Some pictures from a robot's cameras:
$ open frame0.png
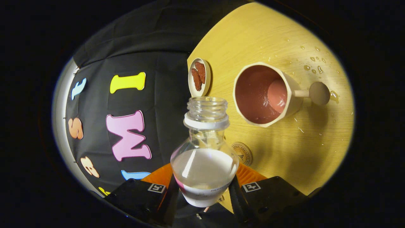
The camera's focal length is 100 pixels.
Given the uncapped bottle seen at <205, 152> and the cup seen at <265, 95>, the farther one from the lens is the cup.
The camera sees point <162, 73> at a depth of 644 millimeters.
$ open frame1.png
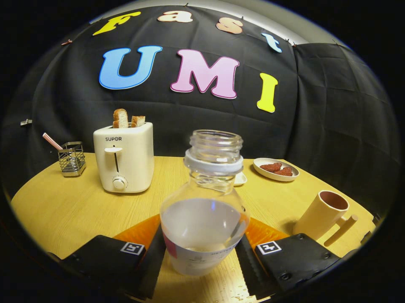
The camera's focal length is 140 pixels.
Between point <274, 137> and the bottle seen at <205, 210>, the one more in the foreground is the bottle seen at <205, 210>.
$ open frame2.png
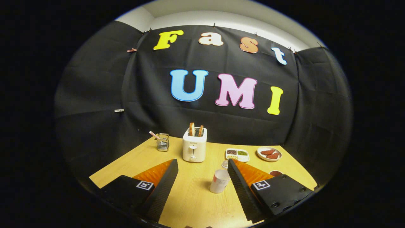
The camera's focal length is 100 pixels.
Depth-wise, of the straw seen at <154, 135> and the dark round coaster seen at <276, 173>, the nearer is the dark round coaster.
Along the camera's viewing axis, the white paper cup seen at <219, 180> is 260 millimeters out.
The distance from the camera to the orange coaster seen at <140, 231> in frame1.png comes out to 90 millimeters.
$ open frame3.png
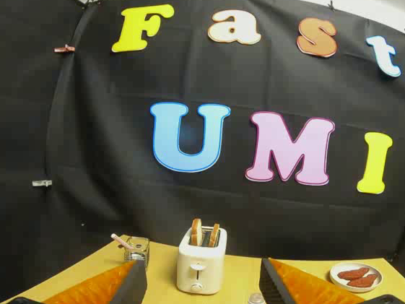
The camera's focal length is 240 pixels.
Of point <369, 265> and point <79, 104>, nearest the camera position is point <369, 265>.
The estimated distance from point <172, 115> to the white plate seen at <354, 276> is 949 millimeters.
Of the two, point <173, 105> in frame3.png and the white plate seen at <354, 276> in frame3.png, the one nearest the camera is the white plate seen at <354, 276> in frame3.png.
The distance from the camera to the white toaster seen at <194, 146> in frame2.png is 466 millimeters.
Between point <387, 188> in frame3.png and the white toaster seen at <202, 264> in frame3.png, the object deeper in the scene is point <387, 188> in frame3.png.
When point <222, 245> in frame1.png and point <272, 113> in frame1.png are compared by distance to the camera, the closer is point <222, 245> in frame1.png.
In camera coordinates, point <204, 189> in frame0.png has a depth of 73 millimeters.
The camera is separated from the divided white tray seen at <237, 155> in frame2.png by 575 millimeters.
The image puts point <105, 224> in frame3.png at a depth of 899 millimeters.
